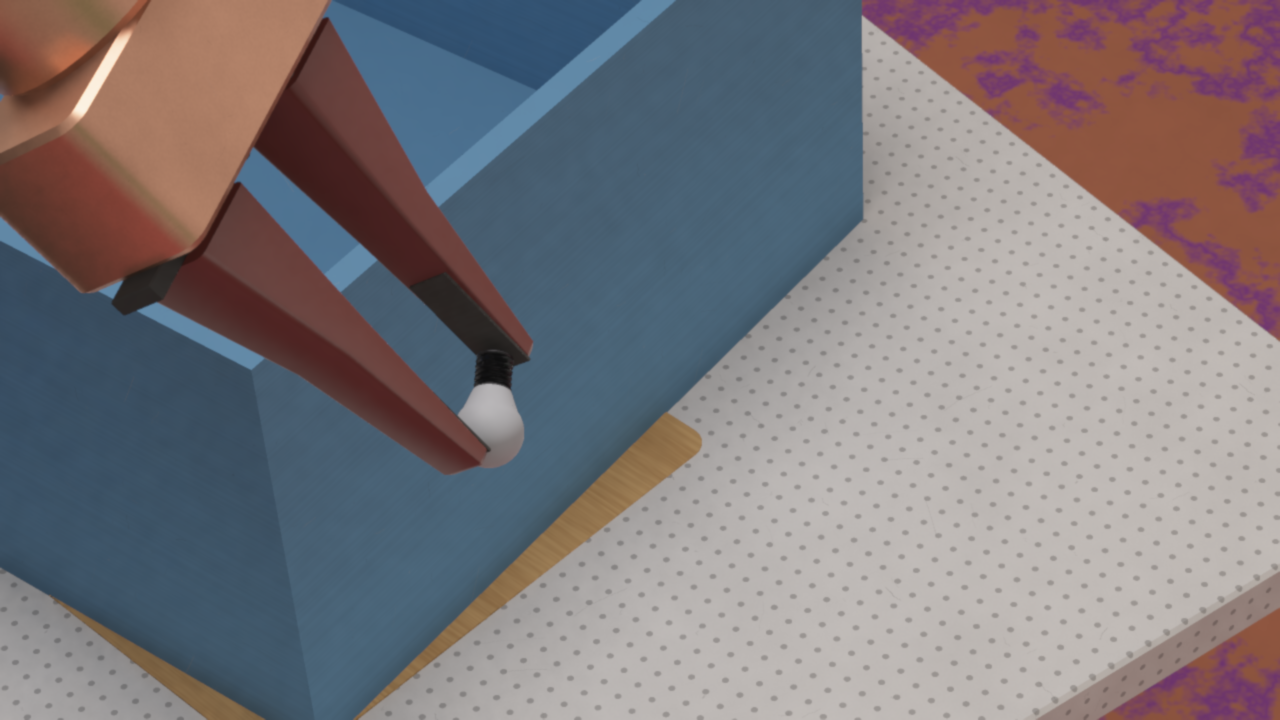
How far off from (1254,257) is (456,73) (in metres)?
1.30

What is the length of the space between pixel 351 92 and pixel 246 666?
0.45 metres

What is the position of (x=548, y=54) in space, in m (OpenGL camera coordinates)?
(-0.045, 0.152, -1.667)

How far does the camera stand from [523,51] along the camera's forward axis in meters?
1.68

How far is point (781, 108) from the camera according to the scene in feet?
4.91

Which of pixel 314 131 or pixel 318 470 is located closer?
pixel 314 131

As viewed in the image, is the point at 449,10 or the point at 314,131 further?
the point at 449,10

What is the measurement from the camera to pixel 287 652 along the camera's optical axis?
1353mm

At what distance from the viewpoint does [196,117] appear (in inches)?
36.54

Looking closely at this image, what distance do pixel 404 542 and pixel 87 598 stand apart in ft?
0.51

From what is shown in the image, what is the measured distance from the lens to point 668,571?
1452 millimetres

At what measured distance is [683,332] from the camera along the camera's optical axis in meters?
1.50

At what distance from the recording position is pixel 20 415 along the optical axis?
4.508 ft

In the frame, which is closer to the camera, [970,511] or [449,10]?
[970,511]

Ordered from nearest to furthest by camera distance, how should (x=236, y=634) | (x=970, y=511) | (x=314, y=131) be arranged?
1. (x=314, y=131)
2. (x=236, y=634)
3. (x=970, y=511)

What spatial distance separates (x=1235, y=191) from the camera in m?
2.91

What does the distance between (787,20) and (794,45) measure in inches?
0.70

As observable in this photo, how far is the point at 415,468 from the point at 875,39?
0.46 meters

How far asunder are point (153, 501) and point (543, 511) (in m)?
0.19

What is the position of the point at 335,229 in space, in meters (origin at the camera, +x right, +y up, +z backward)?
(-0.147, 0.063, -1.621)

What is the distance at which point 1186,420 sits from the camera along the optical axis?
150.2 cm

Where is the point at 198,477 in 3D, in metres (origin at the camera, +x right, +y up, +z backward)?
(-0.172, -0.046, -1.311)

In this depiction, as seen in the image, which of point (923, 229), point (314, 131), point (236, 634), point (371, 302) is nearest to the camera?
point (314, 131)
